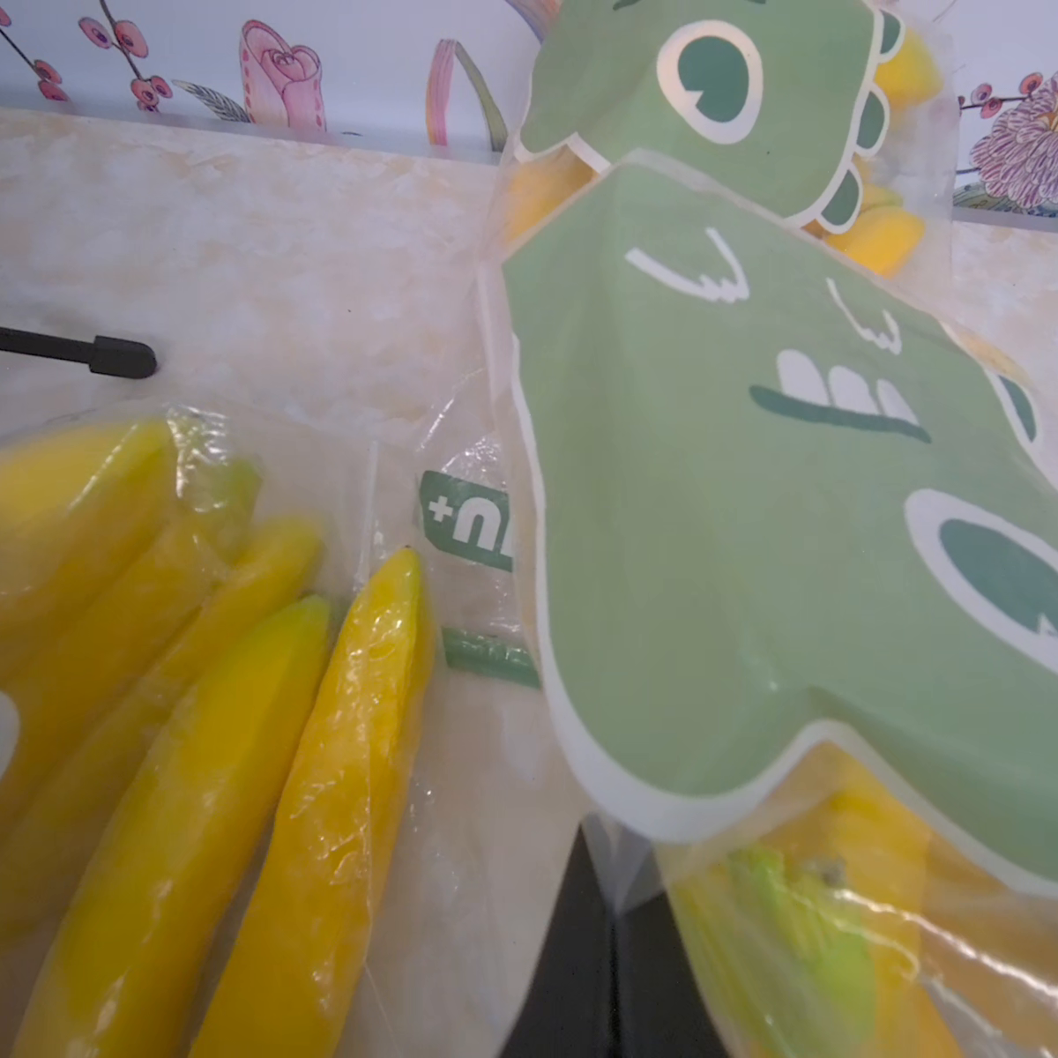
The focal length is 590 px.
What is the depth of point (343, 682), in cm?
17.2
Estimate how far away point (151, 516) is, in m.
0.14
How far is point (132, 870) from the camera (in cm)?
15.1
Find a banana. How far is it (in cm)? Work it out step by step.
Position in the image: (294, 967)
Opposite edges: (281, 797), (395, 837)
Size in the image = sqrt((395 - 281)^2 + (837 - 797)^2) = 121 px
Real size ≈ 3.2 cm
Distance from the camera = focal length * real size / size in the image = 590 * 3.2 / 121 = 15.6 cm
